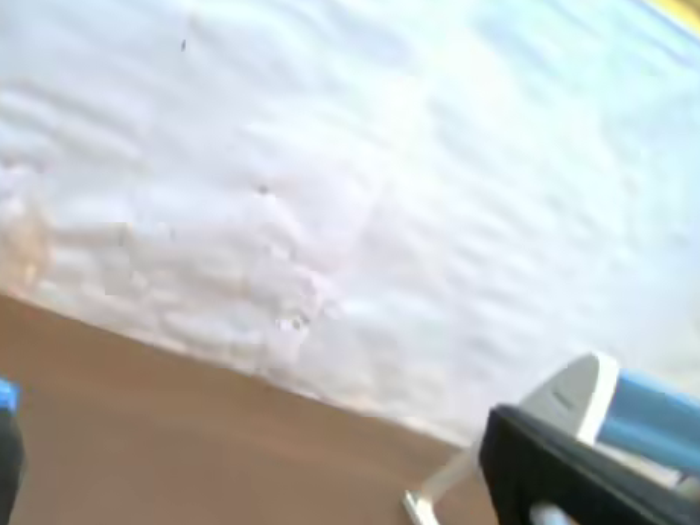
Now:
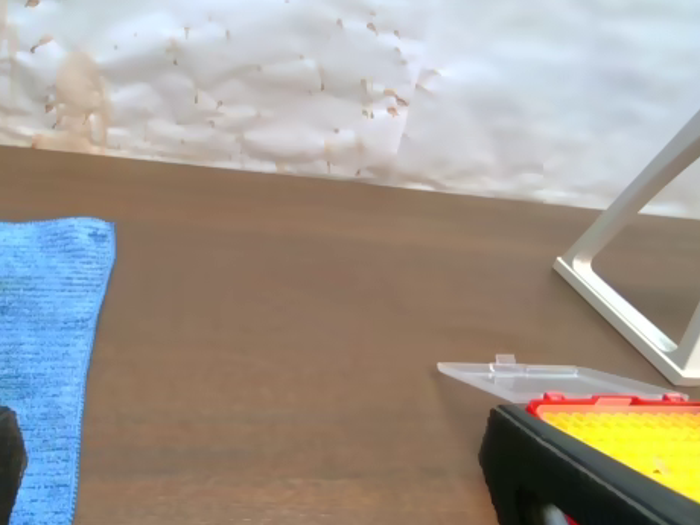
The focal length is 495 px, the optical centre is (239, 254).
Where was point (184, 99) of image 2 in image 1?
[120, 273]
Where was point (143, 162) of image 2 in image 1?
[65, 318]
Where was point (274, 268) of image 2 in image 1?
[157, 465]
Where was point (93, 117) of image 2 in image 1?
[30, 268]
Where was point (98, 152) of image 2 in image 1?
[24, 299]
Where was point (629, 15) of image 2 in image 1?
[486, 298]
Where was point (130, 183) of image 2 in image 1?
[46, 340]
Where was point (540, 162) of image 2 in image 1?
[410, 394]
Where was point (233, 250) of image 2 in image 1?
[124, 437]
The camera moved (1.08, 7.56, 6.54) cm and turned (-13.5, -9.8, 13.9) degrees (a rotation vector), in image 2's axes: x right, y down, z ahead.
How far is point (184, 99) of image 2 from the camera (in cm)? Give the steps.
Same point in image 1: (120, 273)
Lens distortion: small
With the camera's turn undone = (120, 273) rotated by (13.5, 9.8, -13.9) degrees = (199, 175)
Parallax in y = 175 - 99 = 76 px
Pixels from centre = 175 - 254 = -79 px
Depth = (focal length * move down - pixels from centre * move ahead) / parallax = (495 * 7.56 - (-79) * 6.54) / 76 = (3742.2 - (-516.66)) / 76 = 4258.86 / 76 = 56.0 cm
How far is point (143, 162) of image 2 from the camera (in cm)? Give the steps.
Same point in image 1: (65, 318)
Lens distortion: small
With the camera's turn undone = (65, 318) rotated by (13.5, 9.8, -13.9) degrees = (162, 229)
Parallax in y = 229 - 162 = 67 px
Pixels from centre = 229 - 254 = -25 px
Depth = (focal length * move down - pixels from centre * move ahead) / parallax = (495 * 7.56 - (-25) * 6.54) / 67 = (3742.2 - (-163.5)) / 67 = 3905.7 / 67 = 58.3 cm
